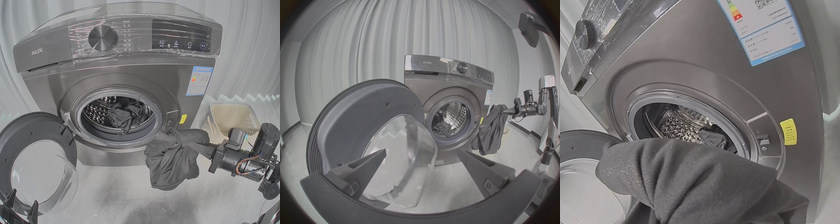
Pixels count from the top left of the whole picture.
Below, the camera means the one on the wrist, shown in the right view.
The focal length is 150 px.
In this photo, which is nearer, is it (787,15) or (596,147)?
(787,15)

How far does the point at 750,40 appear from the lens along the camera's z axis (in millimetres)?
169

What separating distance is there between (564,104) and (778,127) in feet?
8.202

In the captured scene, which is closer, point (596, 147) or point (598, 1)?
point (598, 1)

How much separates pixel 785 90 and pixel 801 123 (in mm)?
62

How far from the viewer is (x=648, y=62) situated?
0.238 m

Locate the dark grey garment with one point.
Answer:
(694, 185)

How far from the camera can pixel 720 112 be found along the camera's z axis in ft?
0.867

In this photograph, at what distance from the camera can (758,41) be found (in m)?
0.167

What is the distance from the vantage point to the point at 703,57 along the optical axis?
0.203 m

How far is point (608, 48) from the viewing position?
235 millimetres

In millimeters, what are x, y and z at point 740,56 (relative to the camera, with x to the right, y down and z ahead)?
(51, -68, 186)

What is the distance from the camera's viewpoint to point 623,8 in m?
0.171

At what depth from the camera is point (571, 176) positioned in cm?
34.4

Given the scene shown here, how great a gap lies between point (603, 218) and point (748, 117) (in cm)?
58.4

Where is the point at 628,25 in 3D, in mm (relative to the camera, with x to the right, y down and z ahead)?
(-104, -132, 195)

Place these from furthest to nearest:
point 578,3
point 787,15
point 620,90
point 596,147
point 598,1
point 578,3 → point 596,147 → point 620,90 → point 598,1 → point 787,15

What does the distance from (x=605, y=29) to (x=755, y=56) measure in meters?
0.236
